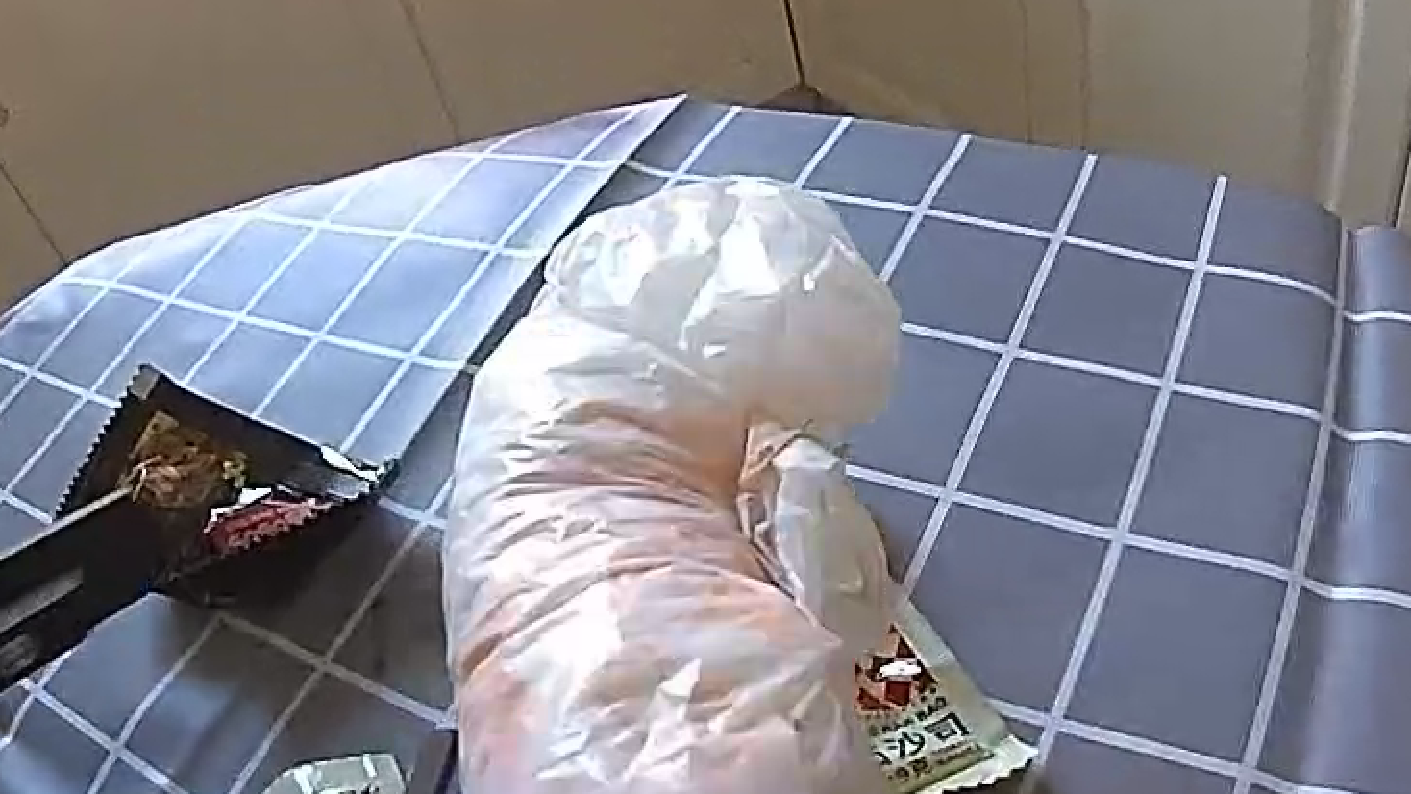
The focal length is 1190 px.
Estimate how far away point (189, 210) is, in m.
1.132
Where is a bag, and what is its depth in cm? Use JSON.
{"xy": [666, 560], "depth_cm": 11.5}
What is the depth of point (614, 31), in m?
1.262
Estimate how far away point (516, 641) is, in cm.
11.1
